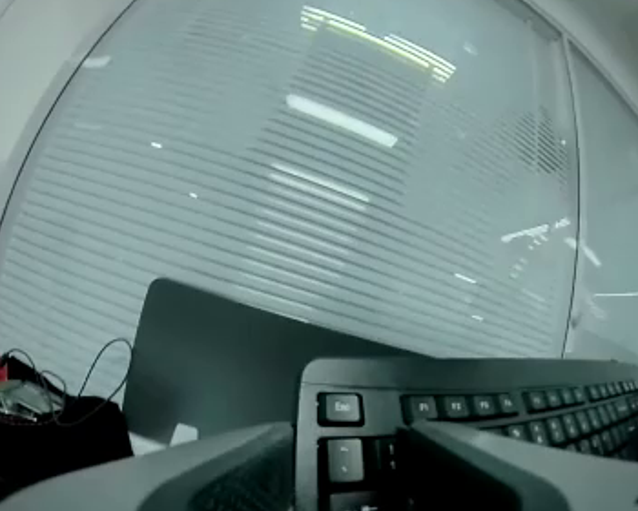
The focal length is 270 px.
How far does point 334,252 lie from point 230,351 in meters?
0.219

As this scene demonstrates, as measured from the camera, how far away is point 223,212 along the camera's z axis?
42.9 centimetres

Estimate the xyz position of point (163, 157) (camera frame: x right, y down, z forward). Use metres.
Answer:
(-0.259, -0.166, 0.428)

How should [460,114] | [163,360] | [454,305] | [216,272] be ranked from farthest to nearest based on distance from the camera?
[460,114]
[454,305]
[216,272]
[163,360]

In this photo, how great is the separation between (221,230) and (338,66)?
16.01 inches

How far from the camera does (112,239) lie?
1.285 feet

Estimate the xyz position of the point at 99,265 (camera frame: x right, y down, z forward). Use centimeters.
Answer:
(-34.8, 0.7, 38.1)

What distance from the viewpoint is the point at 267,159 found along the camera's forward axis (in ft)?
1.500

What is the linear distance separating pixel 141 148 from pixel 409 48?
61.1 centimetres

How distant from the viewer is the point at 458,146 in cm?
53.3

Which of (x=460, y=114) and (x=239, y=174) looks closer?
(x=239, y=174)

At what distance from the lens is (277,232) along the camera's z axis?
437 mm

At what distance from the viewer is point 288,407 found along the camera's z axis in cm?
35.7

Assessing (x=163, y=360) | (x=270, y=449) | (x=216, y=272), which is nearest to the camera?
(x=270, y=449)

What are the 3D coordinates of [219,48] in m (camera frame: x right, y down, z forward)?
(-0.202, -0.414, 0.481)

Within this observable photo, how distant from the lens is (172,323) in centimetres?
35.4

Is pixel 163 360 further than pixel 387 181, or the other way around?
pixel 387 181

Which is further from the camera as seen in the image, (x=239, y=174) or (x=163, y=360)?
(x=239, y=174)

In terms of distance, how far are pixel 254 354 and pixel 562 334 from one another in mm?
694

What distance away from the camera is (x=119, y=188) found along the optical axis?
40.7cm

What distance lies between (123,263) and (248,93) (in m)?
0.359

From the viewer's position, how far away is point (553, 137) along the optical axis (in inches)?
24.11

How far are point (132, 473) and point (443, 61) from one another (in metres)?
0.837
